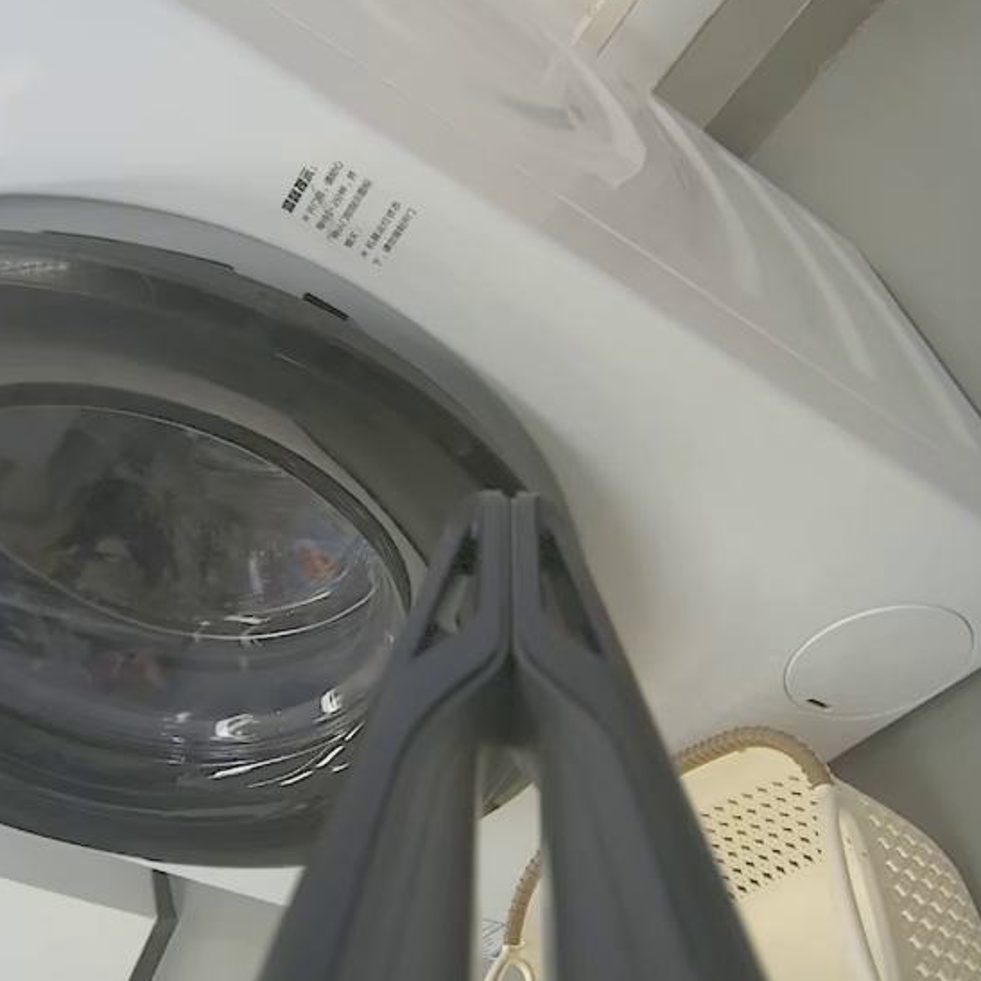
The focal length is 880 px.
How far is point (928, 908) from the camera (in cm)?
40.4
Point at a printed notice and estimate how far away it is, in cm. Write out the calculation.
Position in the image: (334, 199)
Opposite edges: (298, 175), (401, 241)
Size in pixels = √((401 − 298)² + (241 − 175)²) = 122 px
Physical size ≈ 4.5 cm
Depth = focal length × physical size ÷ size in pixels = 880 × 4.5 ÷ 122 = 32.5 cm
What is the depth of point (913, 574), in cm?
44.4
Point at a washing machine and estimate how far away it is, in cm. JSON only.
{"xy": [56, 235], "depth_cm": 31.1}
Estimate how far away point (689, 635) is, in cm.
47.2
